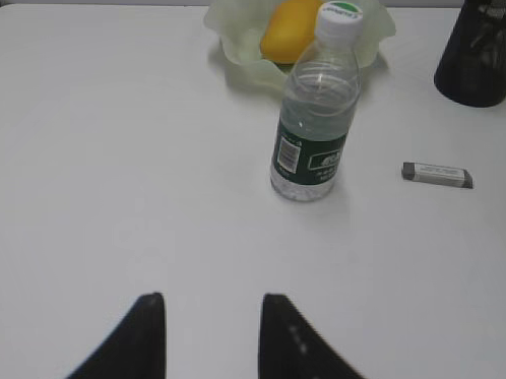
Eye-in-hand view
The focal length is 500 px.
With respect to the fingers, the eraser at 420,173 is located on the right.
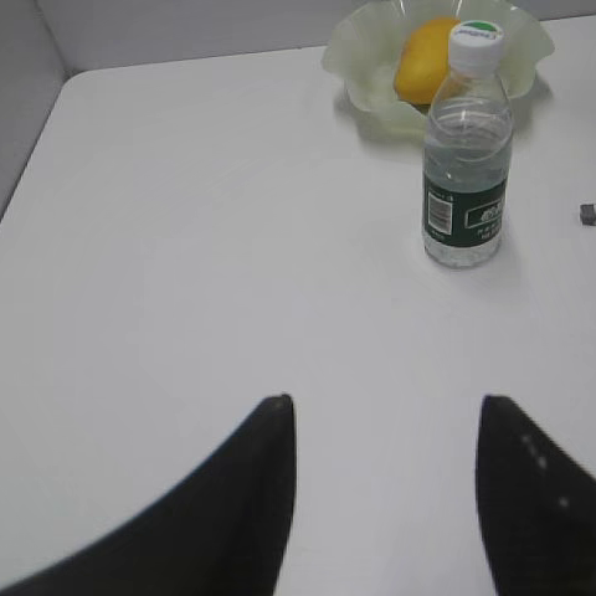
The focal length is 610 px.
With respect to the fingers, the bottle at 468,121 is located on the right.
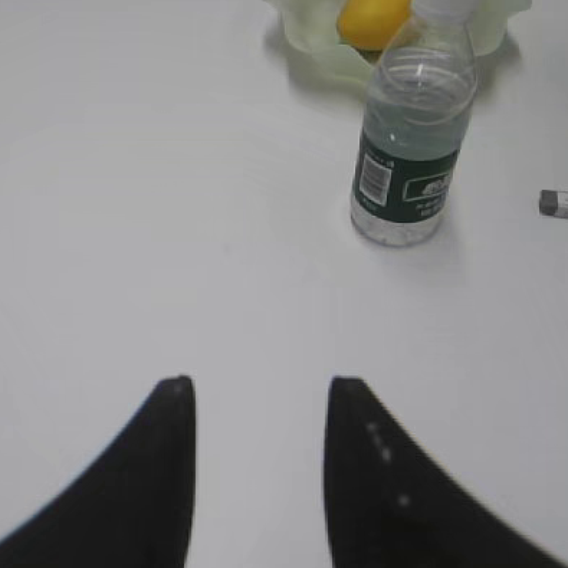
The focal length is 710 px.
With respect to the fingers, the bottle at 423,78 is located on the right.
